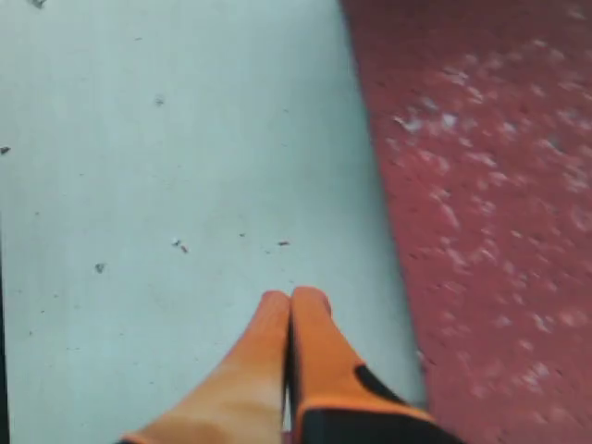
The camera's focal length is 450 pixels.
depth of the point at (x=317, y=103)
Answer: 9.0 in
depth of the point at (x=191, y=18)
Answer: 9.8 in
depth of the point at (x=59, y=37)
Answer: 10.7 in
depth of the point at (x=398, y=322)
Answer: 8.3 in
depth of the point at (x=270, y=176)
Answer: 9.2 in
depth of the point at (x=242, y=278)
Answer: 9.2 in
